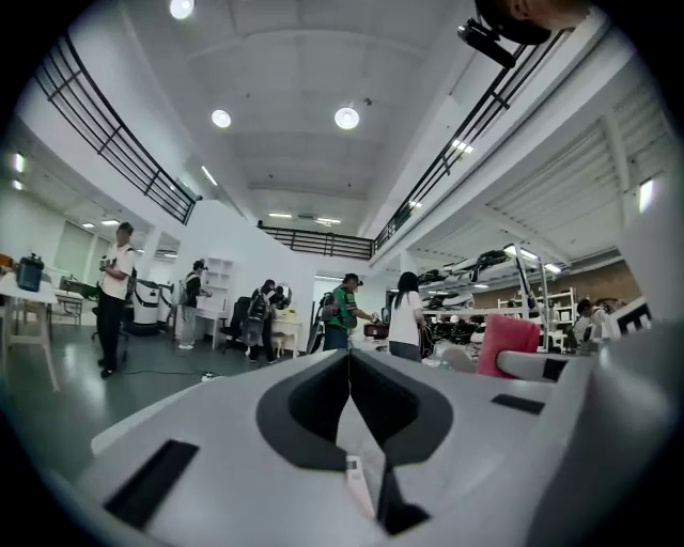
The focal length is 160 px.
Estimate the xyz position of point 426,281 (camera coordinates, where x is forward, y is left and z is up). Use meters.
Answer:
(2.447, -1.303, -0.174)

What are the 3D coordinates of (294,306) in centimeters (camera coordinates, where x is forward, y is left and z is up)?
(360.4, 119.6, -82.2)

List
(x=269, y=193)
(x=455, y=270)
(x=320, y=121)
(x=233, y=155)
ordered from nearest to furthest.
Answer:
(x=455, y=270)
(x=320, y=121)
(x=233, y=155)
(x=269, y=193)

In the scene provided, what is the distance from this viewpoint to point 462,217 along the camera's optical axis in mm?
1921

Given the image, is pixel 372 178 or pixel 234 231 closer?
pixel 234 231

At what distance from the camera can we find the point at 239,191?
5065 millimetres

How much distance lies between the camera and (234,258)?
332.8 cm

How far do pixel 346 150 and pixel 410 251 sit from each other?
3455 mm

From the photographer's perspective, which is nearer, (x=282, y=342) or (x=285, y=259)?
(x=282, y=342)

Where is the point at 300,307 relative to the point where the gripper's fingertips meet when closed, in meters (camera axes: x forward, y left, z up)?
(3.542, 1.065, -0.800)

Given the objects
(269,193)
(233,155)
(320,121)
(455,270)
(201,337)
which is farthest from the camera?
(269,193)

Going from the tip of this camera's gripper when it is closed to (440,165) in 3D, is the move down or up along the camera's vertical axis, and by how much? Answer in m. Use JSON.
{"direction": "up", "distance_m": 1.875}

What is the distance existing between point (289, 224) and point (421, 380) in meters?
6.926

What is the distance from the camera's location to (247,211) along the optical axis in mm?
5735

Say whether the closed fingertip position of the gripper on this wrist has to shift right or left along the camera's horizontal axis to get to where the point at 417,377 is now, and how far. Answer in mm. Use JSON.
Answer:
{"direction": "right", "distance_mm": 24}

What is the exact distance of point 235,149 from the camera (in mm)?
3657

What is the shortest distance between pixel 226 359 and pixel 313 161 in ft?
18.297

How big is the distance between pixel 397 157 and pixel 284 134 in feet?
10.263

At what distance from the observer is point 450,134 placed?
246.6cm

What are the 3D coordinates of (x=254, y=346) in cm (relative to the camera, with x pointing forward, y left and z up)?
(273.1, 177.1, -148.0)

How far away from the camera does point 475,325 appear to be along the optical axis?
1.648 m

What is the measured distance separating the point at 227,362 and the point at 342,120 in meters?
5.116

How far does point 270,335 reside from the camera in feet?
9.312

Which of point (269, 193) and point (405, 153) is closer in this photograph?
point (405, 153)

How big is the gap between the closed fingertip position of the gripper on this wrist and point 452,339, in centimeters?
225.0

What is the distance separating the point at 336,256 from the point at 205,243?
380.2cm

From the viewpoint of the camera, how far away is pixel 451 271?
1.917 m
